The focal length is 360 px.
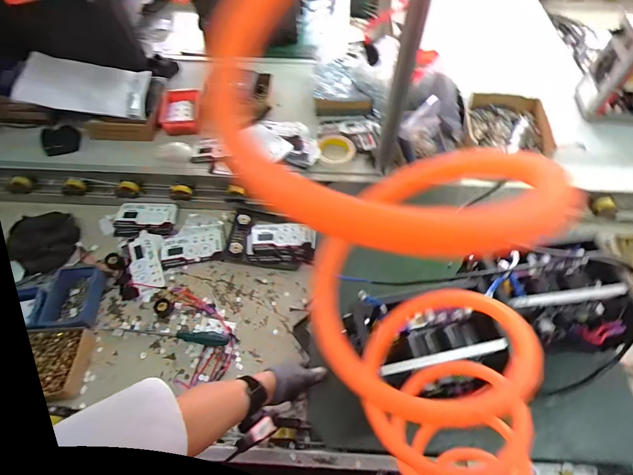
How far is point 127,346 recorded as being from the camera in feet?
2.498

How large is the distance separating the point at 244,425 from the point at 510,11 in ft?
5.642

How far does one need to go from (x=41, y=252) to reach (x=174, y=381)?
44.6 centimetres

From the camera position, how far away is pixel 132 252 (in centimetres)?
86.0

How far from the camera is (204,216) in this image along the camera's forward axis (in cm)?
91.5

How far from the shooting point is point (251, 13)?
1.052m

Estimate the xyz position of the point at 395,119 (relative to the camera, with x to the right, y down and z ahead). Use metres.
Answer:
(0.168, -0.254, 0.761)

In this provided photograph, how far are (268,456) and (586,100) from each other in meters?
1.211

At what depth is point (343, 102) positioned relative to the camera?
3.289 feet

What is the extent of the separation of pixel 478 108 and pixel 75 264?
114.2 cm

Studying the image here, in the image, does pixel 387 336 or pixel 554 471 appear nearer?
pixel 387 336

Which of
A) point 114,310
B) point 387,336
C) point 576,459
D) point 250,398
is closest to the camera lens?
point 387,336

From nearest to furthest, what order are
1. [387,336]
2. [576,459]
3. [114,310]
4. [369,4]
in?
1. [387,336]
2. [576,459]
3. [114,310]
4. [369,4]

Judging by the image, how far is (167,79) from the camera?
3.418 ft

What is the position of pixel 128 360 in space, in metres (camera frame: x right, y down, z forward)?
(-0.394, 0.259, 0.746)

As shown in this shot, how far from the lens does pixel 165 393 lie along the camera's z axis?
13.28 inches

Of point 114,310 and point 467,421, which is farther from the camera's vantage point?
point 114,310

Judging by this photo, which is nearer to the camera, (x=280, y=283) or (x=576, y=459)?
(x=576, y=459)

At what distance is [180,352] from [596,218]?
1.070 meters

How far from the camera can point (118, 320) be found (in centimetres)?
78.8

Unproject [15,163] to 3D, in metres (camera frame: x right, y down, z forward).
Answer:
(-0.683, -0.168, 0.806)

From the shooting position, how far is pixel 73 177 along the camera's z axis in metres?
0.873

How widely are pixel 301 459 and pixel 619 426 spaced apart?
54.5 centimetres
